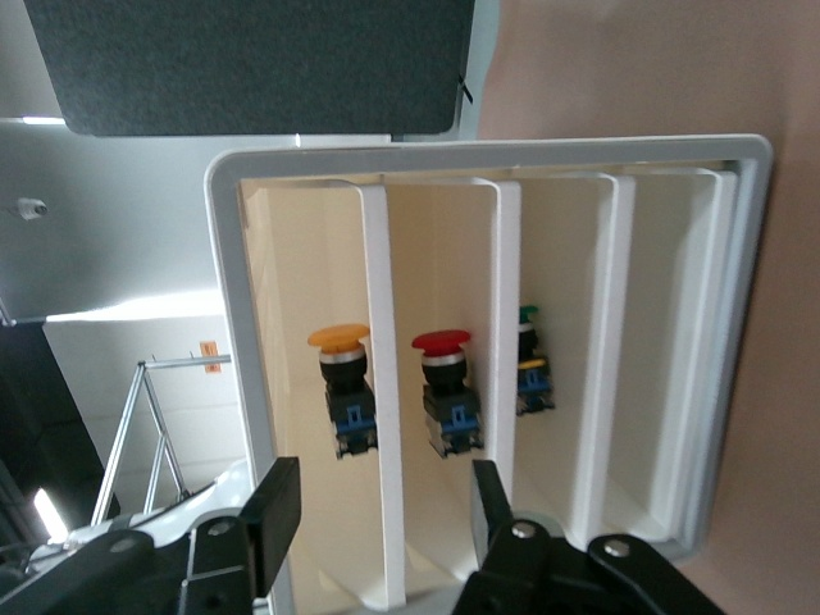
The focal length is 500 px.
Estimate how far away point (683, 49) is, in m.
0.325
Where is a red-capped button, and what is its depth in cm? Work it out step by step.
Pixel: (445, 342)
Endpoints: (411, 342), (464, 342)
Span in pixels = 464 - 411 = 53 px
Actual span ≈ 3.3 cm
Distance from the camera = focal length · actual span / span in pixels = 500 · 3.3 / 53 = 31.1 cm
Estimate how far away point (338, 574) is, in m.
0.296
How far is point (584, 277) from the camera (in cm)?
29.9
